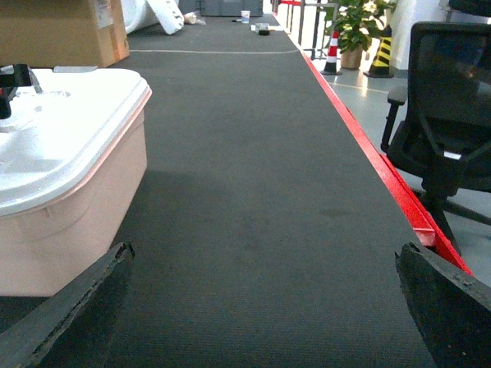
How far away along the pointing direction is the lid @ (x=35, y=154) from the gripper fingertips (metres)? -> Roughly 0.171 m.
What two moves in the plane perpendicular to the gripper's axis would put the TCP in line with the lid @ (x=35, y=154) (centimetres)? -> Move the gripper 17.9 cm left and 5.0 cm down.
